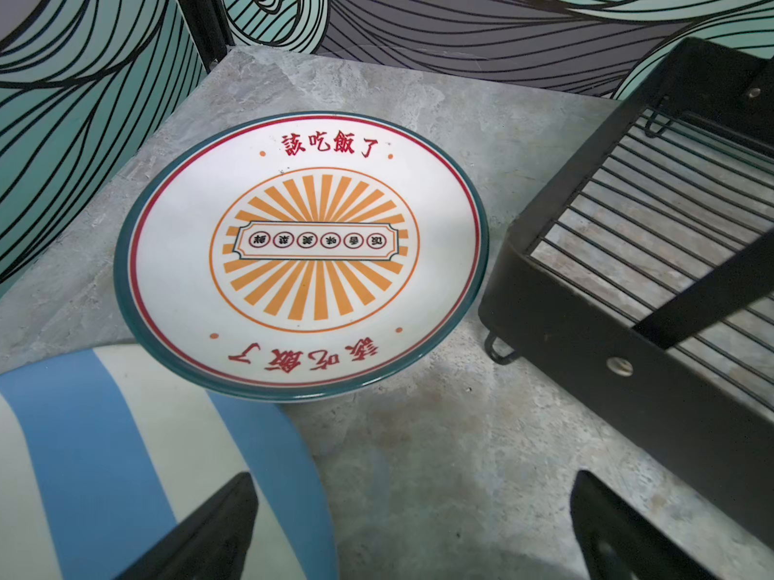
you need to point at the doodled cream plate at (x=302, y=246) - up or down in your camera picture? Tell me briefly.

Up, as the camera sees it.

Robot, how far forward along the approach axis is the doodled cream plate from your fingertips? No need to be exact. Tell me briefly.

About 5 inches, forward only.

